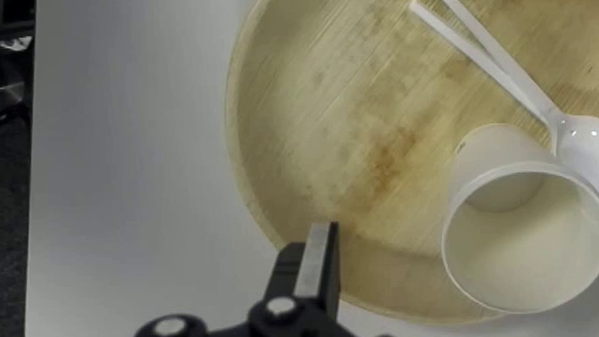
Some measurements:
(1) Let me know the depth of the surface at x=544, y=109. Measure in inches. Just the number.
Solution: 12.9
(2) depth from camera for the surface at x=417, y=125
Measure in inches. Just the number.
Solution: 14.0
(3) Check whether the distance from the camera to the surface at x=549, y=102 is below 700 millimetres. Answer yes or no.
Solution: Yes.
